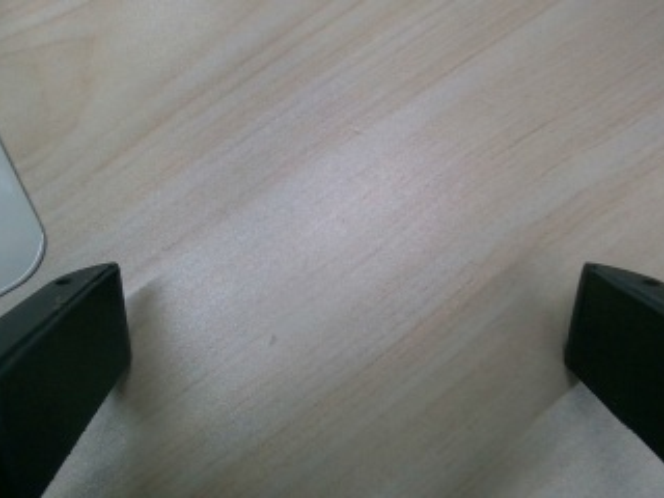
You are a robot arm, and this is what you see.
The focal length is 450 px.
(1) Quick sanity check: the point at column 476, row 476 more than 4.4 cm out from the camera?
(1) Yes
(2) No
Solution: 1
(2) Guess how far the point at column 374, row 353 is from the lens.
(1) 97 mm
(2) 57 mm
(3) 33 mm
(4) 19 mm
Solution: 1
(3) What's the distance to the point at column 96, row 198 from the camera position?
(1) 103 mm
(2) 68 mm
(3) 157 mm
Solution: 1
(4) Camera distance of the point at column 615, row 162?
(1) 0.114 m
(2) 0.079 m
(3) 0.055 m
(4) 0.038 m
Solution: 1
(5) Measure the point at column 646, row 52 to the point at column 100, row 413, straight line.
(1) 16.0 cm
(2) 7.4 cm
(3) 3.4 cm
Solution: 1
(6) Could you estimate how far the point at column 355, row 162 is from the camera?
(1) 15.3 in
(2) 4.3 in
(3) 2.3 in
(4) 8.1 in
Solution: 2
